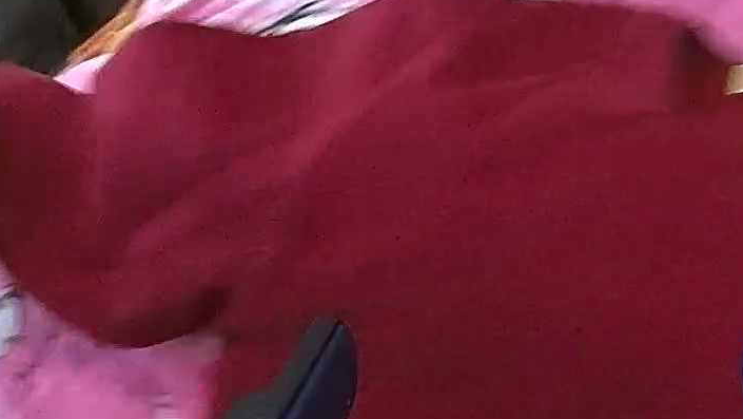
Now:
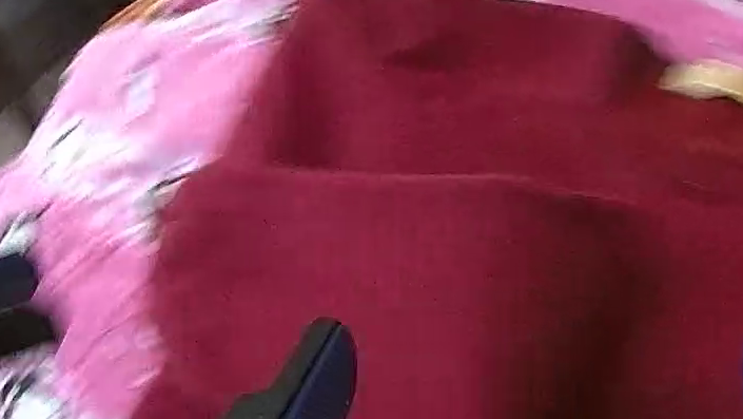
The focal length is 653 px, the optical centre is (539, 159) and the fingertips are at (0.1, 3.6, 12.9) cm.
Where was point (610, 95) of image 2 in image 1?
[661, 93]
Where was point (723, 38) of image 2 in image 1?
out of view
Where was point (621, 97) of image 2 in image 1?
[674, 94]
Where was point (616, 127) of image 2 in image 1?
[668, 125]
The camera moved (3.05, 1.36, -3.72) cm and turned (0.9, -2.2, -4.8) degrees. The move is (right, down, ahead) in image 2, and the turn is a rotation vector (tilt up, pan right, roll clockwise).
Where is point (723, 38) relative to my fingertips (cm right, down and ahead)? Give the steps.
Same point in image 1: out of view, so can't triangulate
Depth by eye ≈ 33.2 cm
Right of the camera ≈ 9.8 cm
Down from the camera ≈ -6.4 cm
Offset = (right, down, depth) − fingertips = (9.8, -6.4, 33.2) − (0.1, 3.6, 12.9) = (9.7, -10.0, 20.3) cm
Between the fingers? no
